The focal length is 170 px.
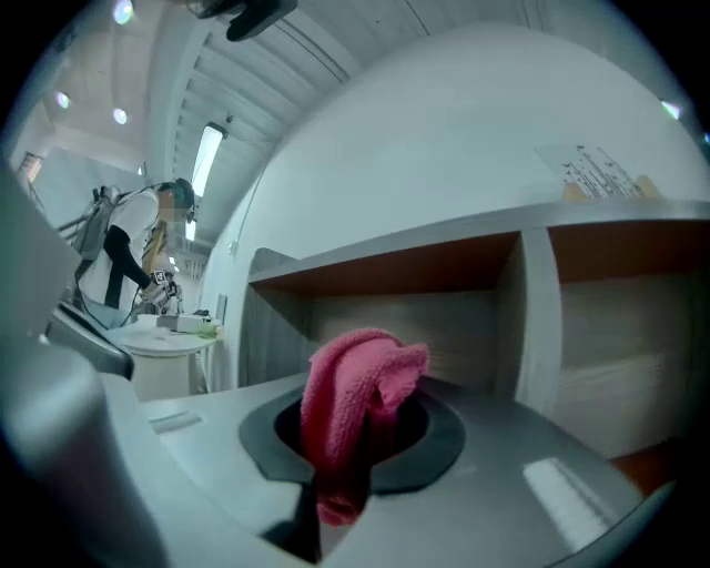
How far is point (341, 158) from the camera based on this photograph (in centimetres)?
42.8

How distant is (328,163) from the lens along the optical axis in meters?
0.46

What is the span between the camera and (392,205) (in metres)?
0.27

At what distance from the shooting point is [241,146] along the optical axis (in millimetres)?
1349

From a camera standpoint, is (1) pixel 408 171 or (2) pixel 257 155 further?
(2) pixel 257 155

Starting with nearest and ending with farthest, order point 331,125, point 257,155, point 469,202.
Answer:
point 469,202 → point 331,125 → point 257,155

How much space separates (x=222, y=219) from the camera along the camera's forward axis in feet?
8.41

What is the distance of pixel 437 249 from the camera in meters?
0.08

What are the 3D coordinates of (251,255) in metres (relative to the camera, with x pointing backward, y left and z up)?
(-0.728, 0.503, 0.124)

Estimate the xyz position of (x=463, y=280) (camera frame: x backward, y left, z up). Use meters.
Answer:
(-0.127, -0.090, 0.001)

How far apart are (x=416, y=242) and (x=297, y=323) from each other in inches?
10.88

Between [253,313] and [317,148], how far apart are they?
0.69 metres

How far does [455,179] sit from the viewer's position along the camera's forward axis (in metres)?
0.20

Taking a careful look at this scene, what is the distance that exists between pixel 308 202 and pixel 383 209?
0.952 ft

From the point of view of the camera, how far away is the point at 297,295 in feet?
0.99

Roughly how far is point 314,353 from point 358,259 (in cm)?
25.7
